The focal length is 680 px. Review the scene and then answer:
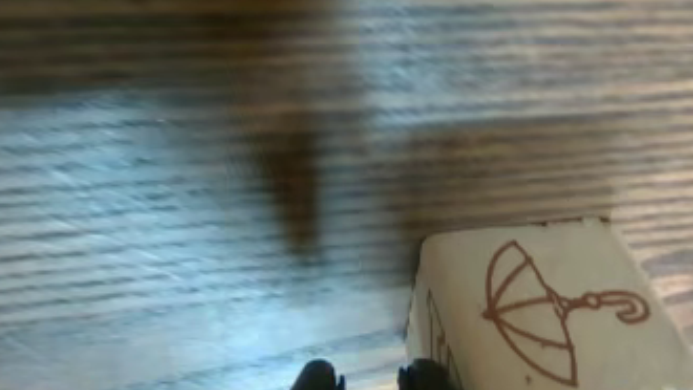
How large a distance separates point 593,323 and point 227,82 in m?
0.055

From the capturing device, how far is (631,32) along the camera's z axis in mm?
80

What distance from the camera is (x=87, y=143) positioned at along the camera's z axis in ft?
0.256

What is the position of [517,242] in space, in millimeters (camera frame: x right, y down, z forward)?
(25, 7, 98)

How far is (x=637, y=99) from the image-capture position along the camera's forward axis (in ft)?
0.286

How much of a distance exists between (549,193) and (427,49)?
0.033 meters

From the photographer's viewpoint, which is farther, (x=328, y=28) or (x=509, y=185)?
(x=509, y=185)

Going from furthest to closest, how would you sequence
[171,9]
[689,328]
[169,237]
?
1. [689,328]
2. [169,237]
3. [171,9]

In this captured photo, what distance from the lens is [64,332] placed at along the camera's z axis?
10.0 centimetres

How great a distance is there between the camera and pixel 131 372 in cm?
10.9

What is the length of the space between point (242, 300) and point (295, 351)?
0.016 meters

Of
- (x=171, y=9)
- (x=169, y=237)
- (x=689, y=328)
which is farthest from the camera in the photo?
(x=689, y=328)

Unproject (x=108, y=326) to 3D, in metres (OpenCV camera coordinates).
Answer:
(-0.034, 0.019, 0.101)

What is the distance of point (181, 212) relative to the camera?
0.288ft

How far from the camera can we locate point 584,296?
0.091m

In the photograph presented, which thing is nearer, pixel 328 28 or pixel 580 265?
pixel 328 28

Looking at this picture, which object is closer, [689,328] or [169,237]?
[169,237]

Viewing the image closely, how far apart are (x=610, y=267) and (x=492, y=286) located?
0.70 inches

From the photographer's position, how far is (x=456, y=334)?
0.287ft

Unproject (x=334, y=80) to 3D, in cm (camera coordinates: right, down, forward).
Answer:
(-0.1, -1.3, 7.8)

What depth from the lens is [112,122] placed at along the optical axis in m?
0.077

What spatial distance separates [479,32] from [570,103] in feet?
0.058

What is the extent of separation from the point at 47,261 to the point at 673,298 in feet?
0.339
